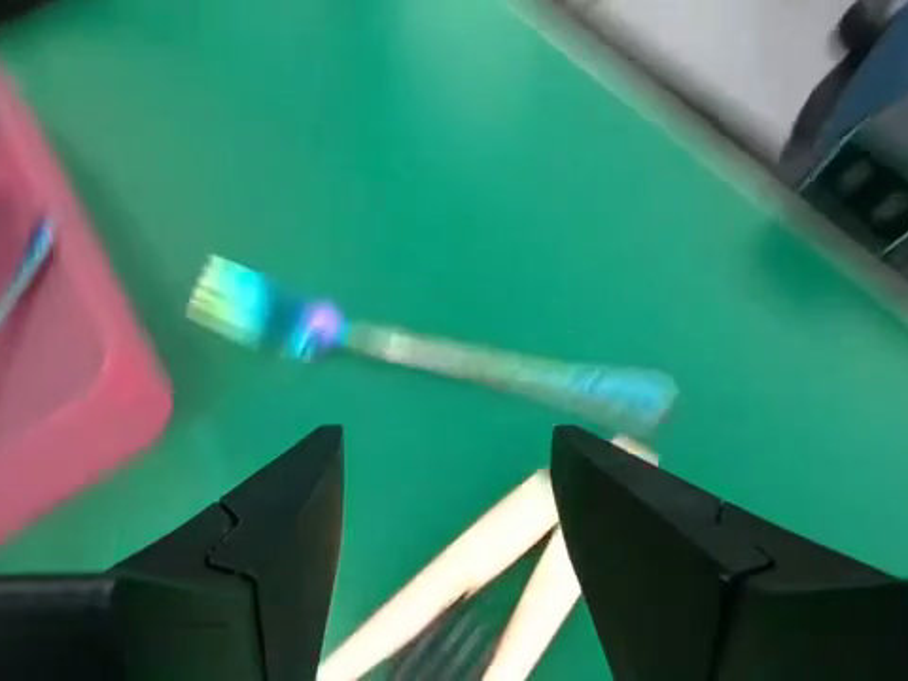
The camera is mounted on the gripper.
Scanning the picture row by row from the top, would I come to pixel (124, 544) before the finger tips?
no
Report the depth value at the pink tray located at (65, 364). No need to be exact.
approximately 0.29 m
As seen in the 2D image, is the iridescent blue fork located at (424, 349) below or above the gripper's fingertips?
above
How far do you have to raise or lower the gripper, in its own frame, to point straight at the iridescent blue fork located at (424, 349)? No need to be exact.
down 0.04 m
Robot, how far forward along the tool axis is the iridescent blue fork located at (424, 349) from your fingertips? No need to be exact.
approximately 0.16 m
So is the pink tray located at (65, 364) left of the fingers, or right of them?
left
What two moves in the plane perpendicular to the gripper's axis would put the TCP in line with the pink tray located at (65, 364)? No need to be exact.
left 0.16 m, then down 0.05 m
